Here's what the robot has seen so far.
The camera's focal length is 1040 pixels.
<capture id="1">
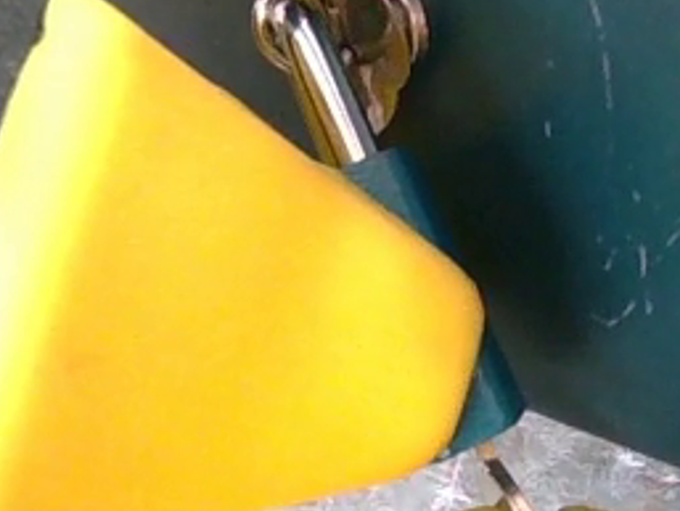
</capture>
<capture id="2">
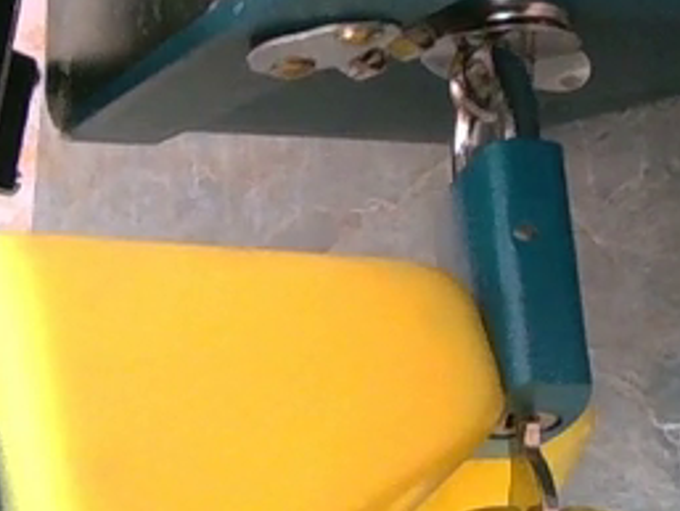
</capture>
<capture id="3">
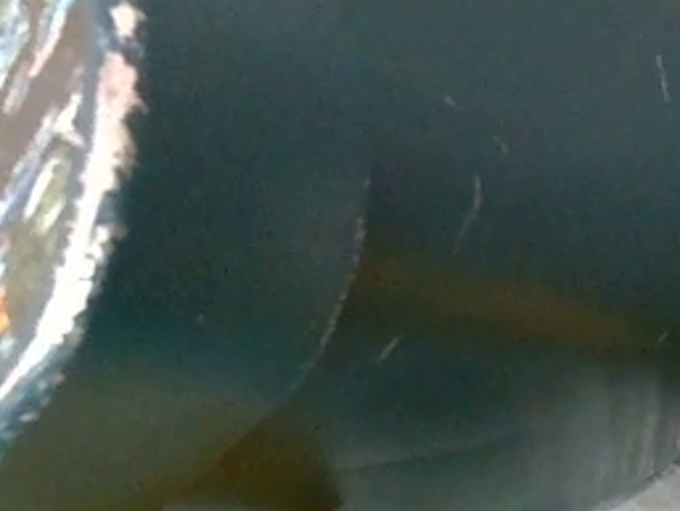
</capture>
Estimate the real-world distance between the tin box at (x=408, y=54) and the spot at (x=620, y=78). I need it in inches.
approximately 1.0 in

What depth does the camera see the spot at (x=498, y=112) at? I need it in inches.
approximately 2.7 in

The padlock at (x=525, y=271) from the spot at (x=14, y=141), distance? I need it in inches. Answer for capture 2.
approximately 4.2 in

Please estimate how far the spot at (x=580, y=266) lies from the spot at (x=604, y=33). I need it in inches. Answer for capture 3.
approximately 1.0 in

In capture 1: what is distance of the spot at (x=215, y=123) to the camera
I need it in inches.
approximately 2.5 in

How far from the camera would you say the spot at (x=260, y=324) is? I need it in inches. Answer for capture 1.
approximately 2.7 in

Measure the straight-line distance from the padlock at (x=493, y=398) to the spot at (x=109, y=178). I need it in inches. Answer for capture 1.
approximately 1.5 in

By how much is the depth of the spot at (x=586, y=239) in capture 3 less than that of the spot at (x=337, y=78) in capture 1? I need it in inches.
0.8 in

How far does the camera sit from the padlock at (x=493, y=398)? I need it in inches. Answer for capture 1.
approximately 3.3 in

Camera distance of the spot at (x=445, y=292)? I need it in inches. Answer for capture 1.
approximately 3.1 in

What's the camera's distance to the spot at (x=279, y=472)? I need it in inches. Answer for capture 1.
approximately 2.8 in

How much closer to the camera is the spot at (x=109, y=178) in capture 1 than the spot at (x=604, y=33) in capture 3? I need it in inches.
1.0 in

